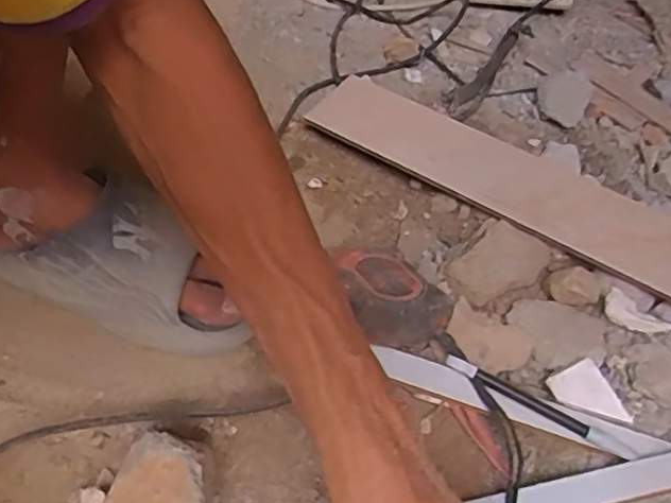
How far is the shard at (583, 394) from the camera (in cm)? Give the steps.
Edges: (584, 358), (629, 424)
Physical span ≈ 6.0 cm
Span in the image = √((629 − 584)² + (424 − 358)²) = 80 px
Focal length ≈ 640 px
Depth = focal length × physical span ÷ span in the image = 640 × 6.0 ÷ 80 = 48.0 cm
